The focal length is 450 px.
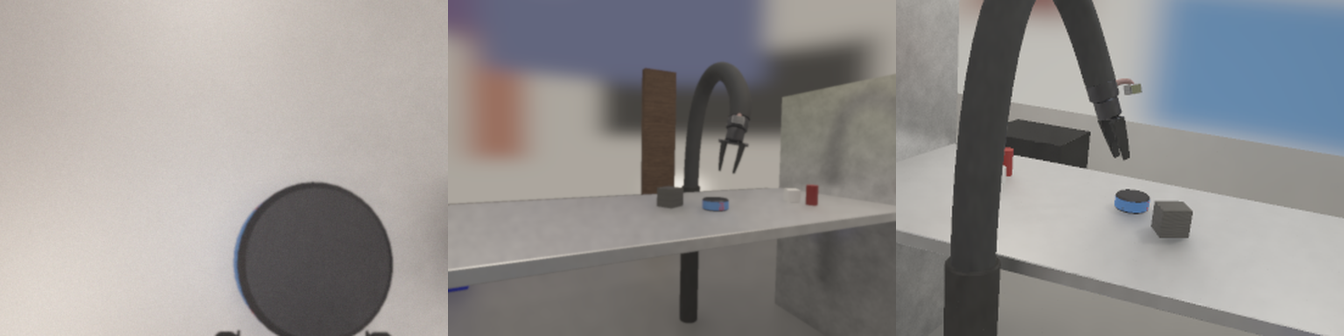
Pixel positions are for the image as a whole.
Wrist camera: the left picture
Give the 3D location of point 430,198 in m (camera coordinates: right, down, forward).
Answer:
(0.132, 0.019, 0.275)

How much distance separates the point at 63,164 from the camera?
268mm

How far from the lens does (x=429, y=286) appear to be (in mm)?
265

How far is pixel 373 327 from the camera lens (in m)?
0.26

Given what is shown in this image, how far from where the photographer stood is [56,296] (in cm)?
25.5

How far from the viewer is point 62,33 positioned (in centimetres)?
28.1

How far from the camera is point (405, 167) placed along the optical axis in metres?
0.28

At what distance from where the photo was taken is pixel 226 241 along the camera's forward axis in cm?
26.4

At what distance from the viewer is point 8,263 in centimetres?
25.7

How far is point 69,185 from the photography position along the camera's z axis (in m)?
0.27
